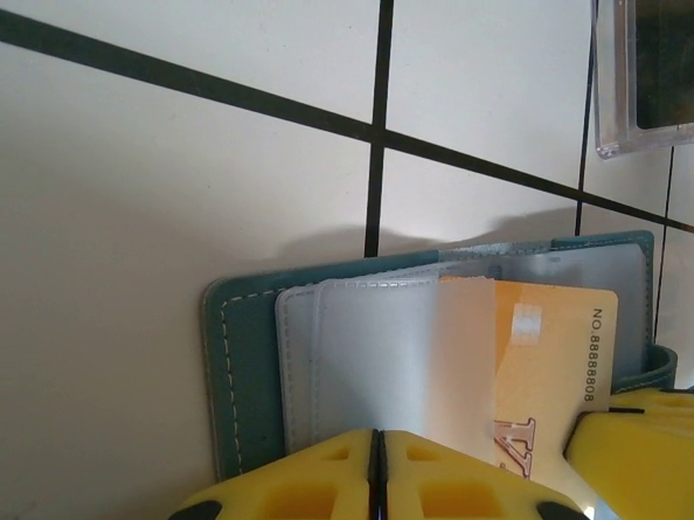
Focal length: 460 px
Tell me the along-axis distance from the gripper's tips to the tan card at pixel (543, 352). (Unit: mm) Leave out the unit.

30

what in-plane offset gets the end effector aligned with the card holder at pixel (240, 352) in the wrist cam view
(Unit: mm) Leave out the unit. Use signs: + is right and up.

[-24, 26]

Please report the up or down distance, in the wrist camera image, between the gripper's pointing line and the tan card. (Unit: mm) Leave out the unit. Use signs: + is up.

3

Sideways, where's the tan card compared to the fingertips? (Unit: mm) Leave out the unit. Use signs: + is right.

43

